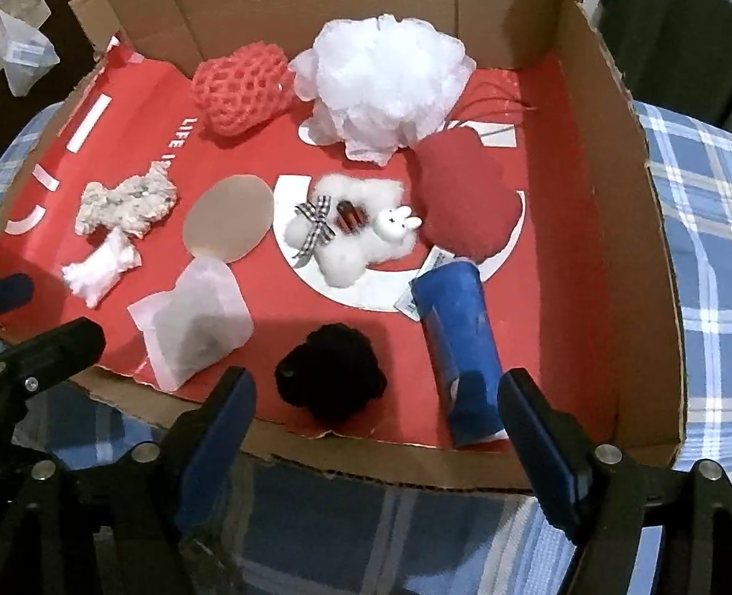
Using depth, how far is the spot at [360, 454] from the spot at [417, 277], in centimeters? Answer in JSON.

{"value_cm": 8.1}

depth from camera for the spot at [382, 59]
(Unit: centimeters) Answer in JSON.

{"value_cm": 16.8}

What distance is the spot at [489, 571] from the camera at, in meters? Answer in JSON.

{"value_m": 0.124}

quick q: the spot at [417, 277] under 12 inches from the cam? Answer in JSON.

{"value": true}

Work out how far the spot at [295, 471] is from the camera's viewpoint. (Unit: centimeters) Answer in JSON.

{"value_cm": 15.1}

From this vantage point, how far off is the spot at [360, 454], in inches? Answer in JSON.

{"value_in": 5.1}

